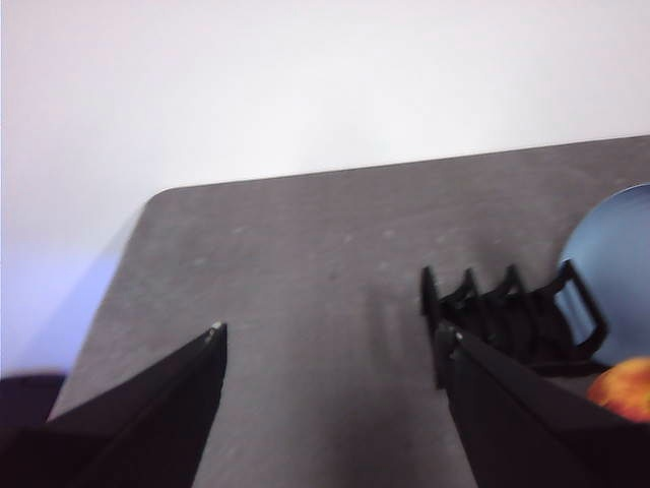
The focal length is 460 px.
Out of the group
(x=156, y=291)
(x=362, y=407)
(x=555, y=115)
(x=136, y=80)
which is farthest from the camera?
(x=555, y=115)

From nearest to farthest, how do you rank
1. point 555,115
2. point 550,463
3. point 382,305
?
point 550,463, point 382,305, point 555,115

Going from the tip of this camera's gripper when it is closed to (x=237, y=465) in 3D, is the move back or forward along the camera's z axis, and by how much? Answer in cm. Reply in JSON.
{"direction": "forward", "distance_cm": 35.3}

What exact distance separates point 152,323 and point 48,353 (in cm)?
77.3

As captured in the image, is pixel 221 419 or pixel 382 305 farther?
pixel 382 305

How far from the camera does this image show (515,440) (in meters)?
0.089

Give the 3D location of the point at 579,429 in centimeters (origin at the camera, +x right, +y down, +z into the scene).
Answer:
(3.9, 2.9, 7.4)

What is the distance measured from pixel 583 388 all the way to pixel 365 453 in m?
0.251

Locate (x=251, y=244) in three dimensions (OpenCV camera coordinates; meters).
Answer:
(-0.133, 0.000, 0.749)

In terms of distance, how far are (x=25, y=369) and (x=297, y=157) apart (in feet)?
3.268

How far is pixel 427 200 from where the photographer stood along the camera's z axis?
0.787 meters

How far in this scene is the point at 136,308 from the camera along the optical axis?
669mm

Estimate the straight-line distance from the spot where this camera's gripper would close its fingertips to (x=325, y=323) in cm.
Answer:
48.6

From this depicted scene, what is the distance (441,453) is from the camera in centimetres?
47.4

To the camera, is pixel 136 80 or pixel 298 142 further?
pixel 298 142

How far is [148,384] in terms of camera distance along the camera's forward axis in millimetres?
94

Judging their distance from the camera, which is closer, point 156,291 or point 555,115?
point 156,291

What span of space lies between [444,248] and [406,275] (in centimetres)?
7.9

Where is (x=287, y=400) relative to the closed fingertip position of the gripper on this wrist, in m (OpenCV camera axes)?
(-0.052, 0.153, 0.403)

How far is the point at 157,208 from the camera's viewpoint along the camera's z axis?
85.2 cm

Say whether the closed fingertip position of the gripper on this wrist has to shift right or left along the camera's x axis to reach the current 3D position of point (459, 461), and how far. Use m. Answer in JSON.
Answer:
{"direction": "right", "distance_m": 0.128}

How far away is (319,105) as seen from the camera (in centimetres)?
80.6

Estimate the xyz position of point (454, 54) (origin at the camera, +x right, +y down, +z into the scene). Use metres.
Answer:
(0.198, -0.310, 0.756)

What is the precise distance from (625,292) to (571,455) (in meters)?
0.529

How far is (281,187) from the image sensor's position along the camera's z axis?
862mm

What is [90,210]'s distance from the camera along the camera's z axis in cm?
92.1

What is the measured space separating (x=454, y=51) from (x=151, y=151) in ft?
1.821
